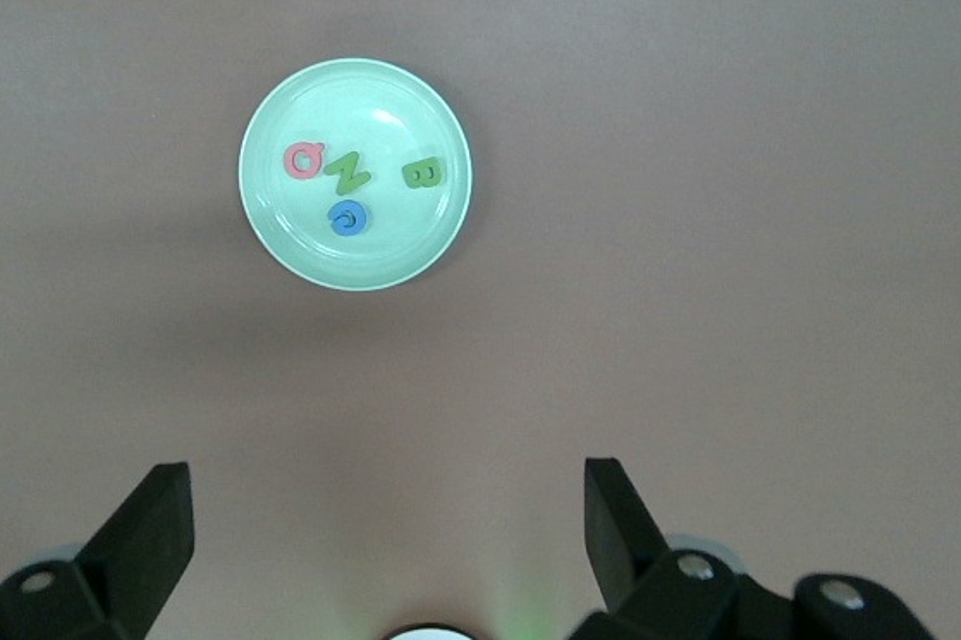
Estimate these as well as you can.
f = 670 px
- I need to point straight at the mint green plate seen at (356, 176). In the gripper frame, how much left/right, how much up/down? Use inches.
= 2.0 left, 2.3 up
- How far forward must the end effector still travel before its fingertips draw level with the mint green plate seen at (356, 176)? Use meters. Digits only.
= 0.431
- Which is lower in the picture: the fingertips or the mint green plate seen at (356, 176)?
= the fingertips
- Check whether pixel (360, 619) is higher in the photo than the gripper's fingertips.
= no
